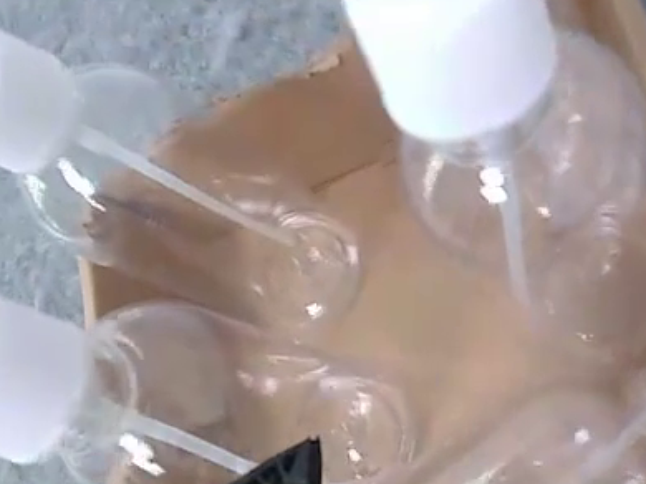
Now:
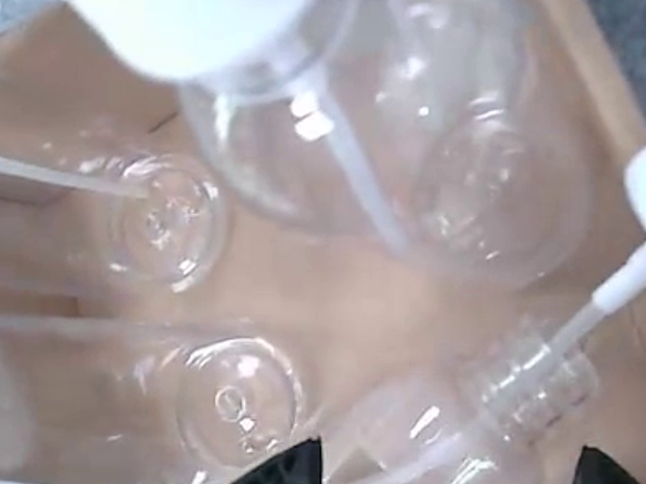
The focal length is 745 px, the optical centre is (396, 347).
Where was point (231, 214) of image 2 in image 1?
[363, 274]
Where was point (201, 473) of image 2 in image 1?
out of view
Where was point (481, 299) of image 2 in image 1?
[570, 371]
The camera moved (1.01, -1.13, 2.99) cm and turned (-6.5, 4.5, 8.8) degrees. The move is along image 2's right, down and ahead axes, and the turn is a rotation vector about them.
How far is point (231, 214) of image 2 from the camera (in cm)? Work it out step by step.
Match in image 1: (363, 274)
Lens distortion: small
Corrected for the turn = (363, 274) rotated by (6.5, -4.5, -8.8) degrees = (285, 197)
Disparity in x = 285 - 231 = 54 px
Pixels from centre = 285 - 396 = -111 px
Depth = (focal length · move right - pixels from centre · move ahead) / disparity = (745 · 1.01 - (-111) · 2.99) / 54 = (752.45 - (-331.89)) / 54 = 1084.34 / 54 = 20.1 cm
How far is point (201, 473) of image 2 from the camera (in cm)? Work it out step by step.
Match in image 1: out of view, so can't triangulate
Depth by eye ≈ 20.3 cm
